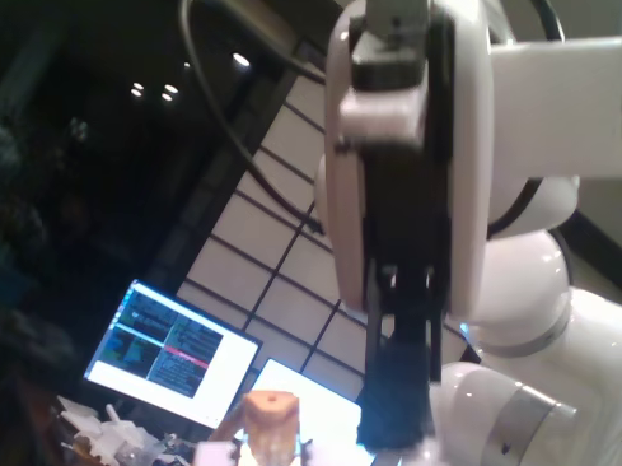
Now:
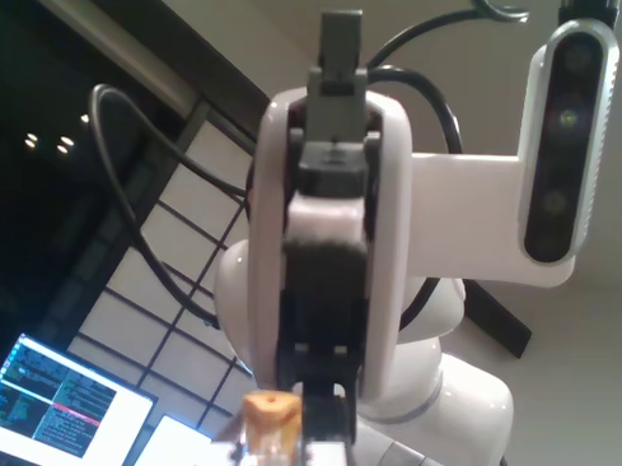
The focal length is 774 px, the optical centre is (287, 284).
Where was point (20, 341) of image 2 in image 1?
[133, 287]
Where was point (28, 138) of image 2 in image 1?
[134, 87]
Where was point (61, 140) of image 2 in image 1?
[165, 88]
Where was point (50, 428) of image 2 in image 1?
[162, 370]
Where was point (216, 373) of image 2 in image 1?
[320, 318]
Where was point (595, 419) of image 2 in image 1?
out of view
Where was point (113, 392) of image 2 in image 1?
[220, 336]
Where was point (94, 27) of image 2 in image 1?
out of view
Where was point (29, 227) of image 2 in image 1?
[137, 176]
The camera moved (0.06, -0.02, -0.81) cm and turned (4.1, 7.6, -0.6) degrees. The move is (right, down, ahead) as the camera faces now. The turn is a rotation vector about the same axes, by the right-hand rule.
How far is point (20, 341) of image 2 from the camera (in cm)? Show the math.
Same point in image 1: (133, 287)
Lens distortion: small
With the camera's turn undone = (133, 287) rotated by (-4.1, -7.6, 0.6) degrees = (22, 341)
Disparity in x = 22 − 20 = 2 px, too small to triangulate
Depth by eye ≈ 121.8 cm
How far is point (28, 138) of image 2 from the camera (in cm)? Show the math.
Same point in image 1: (134, 87)
Lens distortion: small
With the camera's turn undone = (134, 87) rotated by (-4.1, -7.6, 0.6) degrees = (29, 137)
Disparity in x = 29 − 28 = 1 px, too small to triangulate
Depth by eye ≈ 298.1 cm
